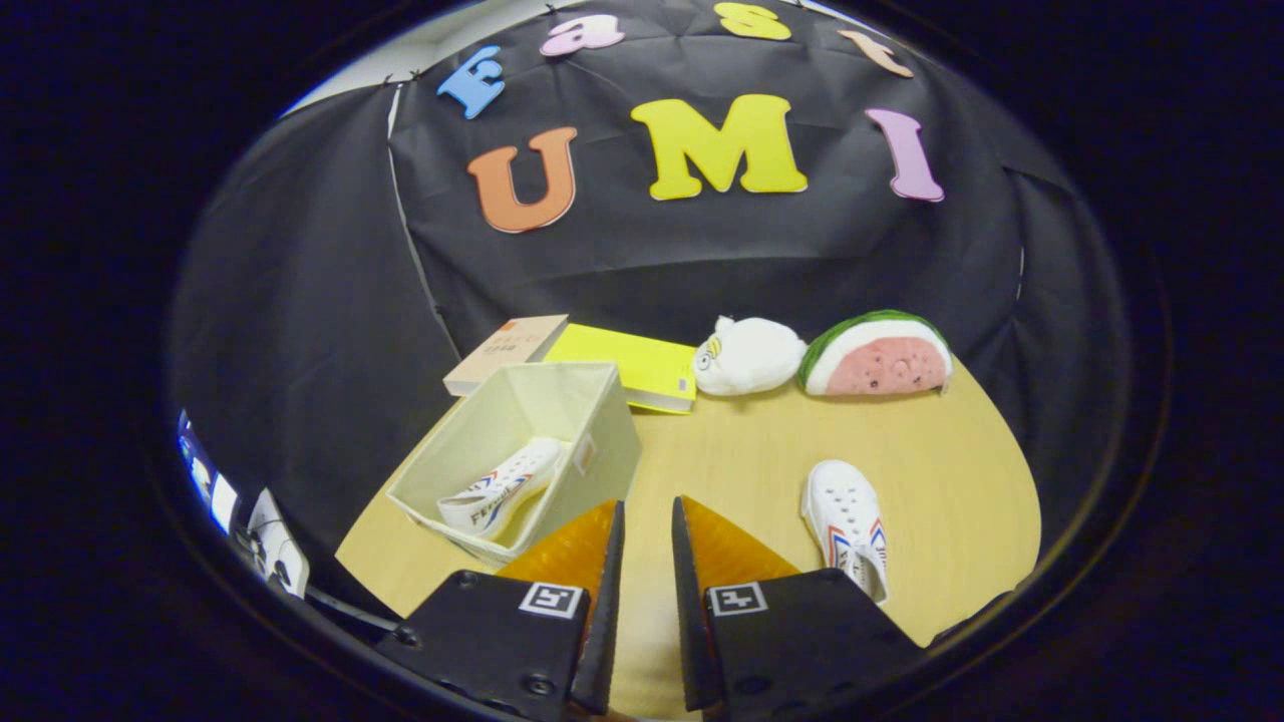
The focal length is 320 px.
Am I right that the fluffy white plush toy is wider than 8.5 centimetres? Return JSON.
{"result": true}
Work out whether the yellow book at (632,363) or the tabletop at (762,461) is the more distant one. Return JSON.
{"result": "yellow book"}
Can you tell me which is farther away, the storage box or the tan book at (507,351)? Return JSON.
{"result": "tan book"}
